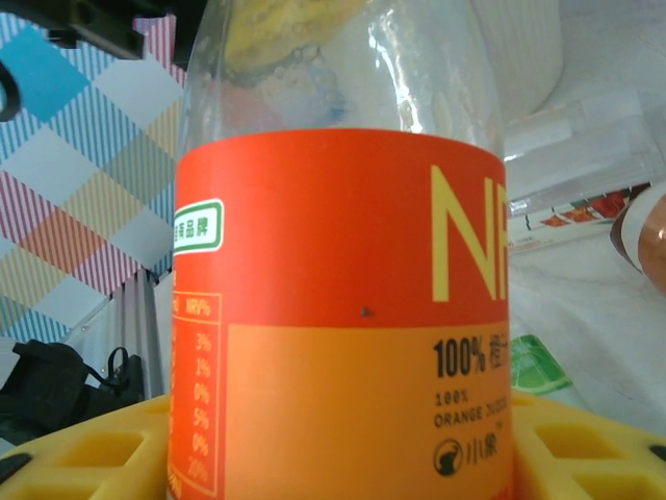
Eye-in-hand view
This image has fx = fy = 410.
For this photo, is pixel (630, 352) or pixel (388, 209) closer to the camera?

pixel (388, 209)

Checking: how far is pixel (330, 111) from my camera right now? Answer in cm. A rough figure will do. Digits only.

6

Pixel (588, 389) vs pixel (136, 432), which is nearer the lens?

pixel (136, 432)

